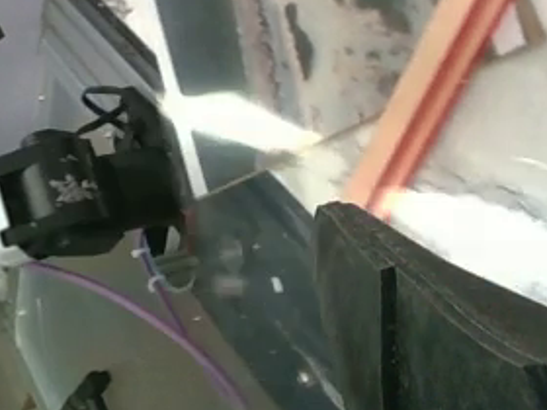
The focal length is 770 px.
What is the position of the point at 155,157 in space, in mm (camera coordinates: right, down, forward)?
(-93, -37, 595)

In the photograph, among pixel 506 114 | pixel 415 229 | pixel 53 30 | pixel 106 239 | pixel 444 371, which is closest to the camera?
pixel 444 371

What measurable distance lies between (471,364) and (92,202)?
46.7 cm

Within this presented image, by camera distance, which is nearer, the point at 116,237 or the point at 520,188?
the point at 520,188

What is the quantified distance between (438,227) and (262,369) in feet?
0.690

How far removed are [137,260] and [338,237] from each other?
0.581m

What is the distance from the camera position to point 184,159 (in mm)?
601

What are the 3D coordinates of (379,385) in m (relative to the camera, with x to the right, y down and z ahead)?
(0.014, 0.025, 0.115)

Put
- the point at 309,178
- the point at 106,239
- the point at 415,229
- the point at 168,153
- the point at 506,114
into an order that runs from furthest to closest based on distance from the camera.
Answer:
the point at 168,153 > the point at 106,239 > the point at 309,178 > the point at 415,229 > the point at 506,114

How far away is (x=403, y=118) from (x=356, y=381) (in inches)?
10.82

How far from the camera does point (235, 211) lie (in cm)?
56.3

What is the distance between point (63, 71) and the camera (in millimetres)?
756

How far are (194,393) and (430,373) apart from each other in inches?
23.32

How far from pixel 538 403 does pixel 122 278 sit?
0.685 m

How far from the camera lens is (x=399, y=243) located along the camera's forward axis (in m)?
0.120

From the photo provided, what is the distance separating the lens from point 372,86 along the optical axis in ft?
1.402

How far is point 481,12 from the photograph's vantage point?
13.97 inches

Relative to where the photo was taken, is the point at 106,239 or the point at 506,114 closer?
the point at 506,114

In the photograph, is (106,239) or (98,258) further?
(98,258)

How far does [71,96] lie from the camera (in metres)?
0.750

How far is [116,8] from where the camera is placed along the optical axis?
2.135ft

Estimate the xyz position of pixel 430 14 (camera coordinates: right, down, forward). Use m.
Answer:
(0.076, -0.094, 0.386)

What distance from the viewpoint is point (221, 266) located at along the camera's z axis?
23.33 inches
